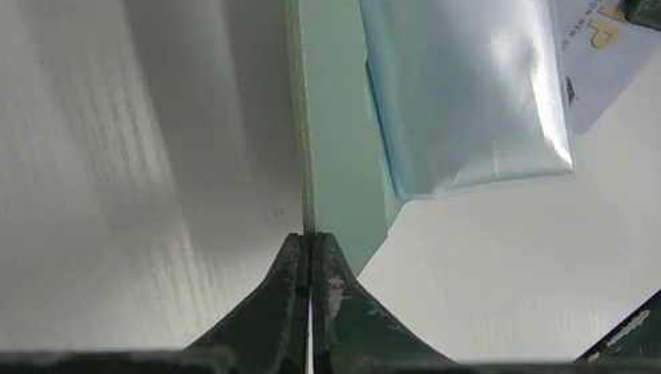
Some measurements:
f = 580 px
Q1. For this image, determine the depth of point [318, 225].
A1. 0.143 m

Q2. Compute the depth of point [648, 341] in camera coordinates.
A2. 0.358 m

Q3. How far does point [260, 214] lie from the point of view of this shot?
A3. 0.187 m

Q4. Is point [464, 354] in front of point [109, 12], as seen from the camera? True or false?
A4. false

